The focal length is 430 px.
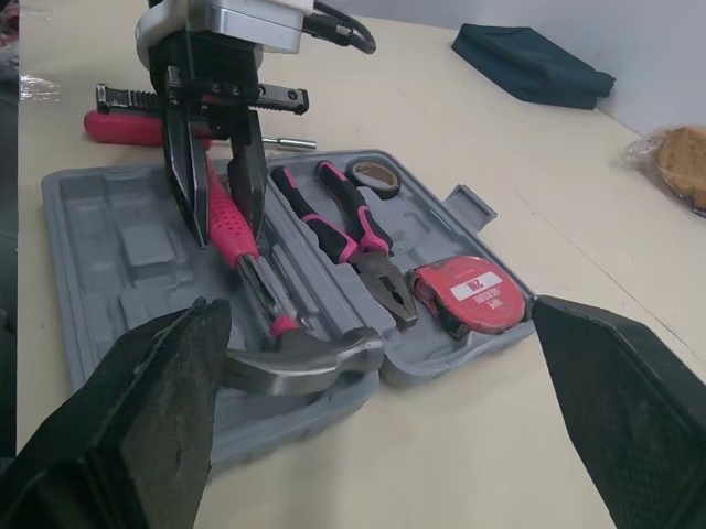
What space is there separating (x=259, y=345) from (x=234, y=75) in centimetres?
13.0

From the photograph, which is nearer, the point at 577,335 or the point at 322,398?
the point at 577,335

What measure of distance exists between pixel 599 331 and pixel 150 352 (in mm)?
72

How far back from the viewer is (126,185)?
0.875 feet

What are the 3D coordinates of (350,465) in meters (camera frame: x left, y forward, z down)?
(0.002, 0.198, 0.089)

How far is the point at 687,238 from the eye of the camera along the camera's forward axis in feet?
1.549

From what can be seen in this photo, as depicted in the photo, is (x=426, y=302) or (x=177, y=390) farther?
(x=426, y=302)

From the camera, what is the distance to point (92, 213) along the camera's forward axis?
0.258 metres

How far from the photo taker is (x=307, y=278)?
24.4 centimetres

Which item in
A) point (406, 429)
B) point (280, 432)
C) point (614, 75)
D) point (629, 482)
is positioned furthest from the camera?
point (614, 75)

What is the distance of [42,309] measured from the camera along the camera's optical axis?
21.5 cm

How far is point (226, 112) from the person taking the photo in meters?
0.232

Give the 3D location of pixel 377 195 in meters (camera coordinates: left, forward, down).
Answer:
(-0.017, 0.332, -0.054)

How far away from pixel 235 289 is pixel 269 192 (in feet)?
0.287

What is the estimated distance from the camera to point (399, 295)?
25.2 cm

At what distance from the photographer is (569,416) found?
0.085 meters

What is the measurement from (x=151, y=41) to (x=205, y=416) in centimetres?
19.2

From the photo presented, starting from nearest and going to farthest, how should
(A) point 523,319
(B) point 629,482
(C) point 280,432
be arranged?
1. (B) point 629,482
2. (C) point 280,432
3. (A) point 523,319

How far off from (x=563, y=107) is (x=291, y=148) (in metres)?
0.534

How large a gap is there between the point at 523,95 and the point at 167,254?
0.631 meters

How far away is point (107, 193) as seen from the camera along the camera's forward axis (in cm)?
26.5

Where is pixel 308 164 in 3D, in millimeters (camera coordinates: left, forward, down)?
(35, 336, -78)
